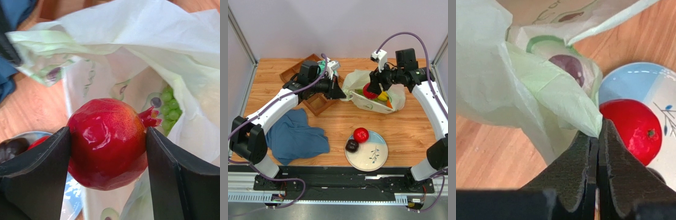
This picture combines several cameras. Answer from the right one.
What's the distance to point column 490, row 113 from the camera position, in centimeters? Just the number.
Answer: 13.8
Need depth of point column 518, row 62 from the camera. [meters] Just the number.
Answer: 0.129
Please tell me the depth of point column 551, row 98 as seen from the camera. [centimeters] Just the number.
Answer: 12.4
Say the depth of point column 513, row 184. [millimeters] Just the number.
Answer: 355
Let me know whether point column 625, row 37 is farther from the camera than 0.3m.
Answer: Yep.
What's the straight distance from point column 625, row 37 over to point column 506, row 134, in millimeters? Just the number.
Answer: 196
